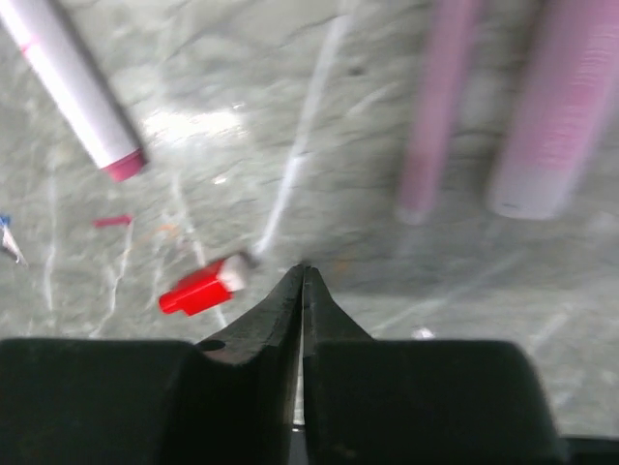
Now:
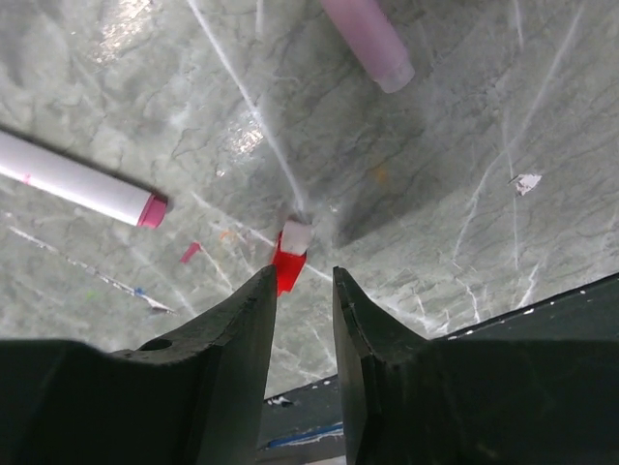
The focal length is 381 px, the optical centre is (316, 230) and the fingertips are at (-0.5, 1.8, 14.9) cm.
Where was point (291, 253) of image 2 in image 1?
[224, 284]
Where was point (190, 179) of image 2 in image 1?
[184, 165]
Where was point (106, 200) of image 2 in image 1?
[95, 124]
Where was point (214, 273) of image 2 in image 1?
[116, 254]
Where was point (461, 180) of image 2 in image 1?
[386, 307]
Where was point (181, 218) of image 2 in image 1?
[139, 188]
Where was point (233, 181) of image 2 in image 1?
[221, 194]
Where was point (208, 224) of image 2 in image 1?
[160, 210]
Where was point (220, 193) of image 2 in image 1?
[199, 194]
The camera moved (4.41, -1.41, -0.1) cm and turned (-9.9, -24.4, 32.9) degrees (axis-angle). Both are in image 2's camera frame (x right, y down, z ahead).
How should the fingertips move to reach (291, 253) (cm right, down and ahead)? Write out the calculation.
Match in image 1: (224, 284)
Lens distortion: small
Without the rotation = (224, 284) rotated by (9.9, 24.4, -32.9) degrees = (406, 215)
Shift in x = 406 - 291 = 115 px
Pixels from centre = 406 - 316 = 90 px
Depth = (focal length · move right - pixels from centre · move ahead) / shift = (381 · 4.41 - 90 · (-0.1)) / 115 = (1680.21 - (-9)) / 115 = 1689.21 / 115 = 14.7 cm
Right of the camera = (x - centre x) · depth / focal length = (291 - 316) · 14.7 / 381 = -1.0 cm
Down from the camera = (y - centre y) · depth / focal length = (253 - 230) · 14.7 / 381 = 0.9 cm
Offset = (right, down, depth) - fingertips = (-1.0, 0.9, 14.7) - (-0.5, 1.8, 14.9) = (-0.5, -0.9, -0.2) cm
Between the fingers? maybe
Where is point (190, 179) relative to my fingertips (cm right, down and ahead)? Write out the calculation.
Match in image 1: (184, 165)
Lens distortion: small
Without the rotation = (184, 165) rotated by (9.9, 24.4, -32.9) degrees = (310, 140)
Shift in x = 310 - 190 = 120 px
Pixels from centre = 310 - 316 = -6 px
Depth = (focal length · move right - pixels from centre · move ahead) / shift = (381 · 4.41 - (-6) · (-0.1)) / 120 = (1680.21 - 0.6) / 120 = 1679.61 / 120 = 14.0 cm
Right of the camera = (x - centre x) · depth / focal length = (190 - 316) · 14.0 / 381 = -4.6 cm
Down from the camera = (y - centre y) · depth / focal length = (179 - 230) · 14.0 / 381 = -1.9 cm
Offset = (right, down, depth) - fingertips = (-4.6, -1.9, 14.0) - (-0.5, 1.8, 14.9) = (-4.1, -3.7, -0.9) cm
Between the fingers? no
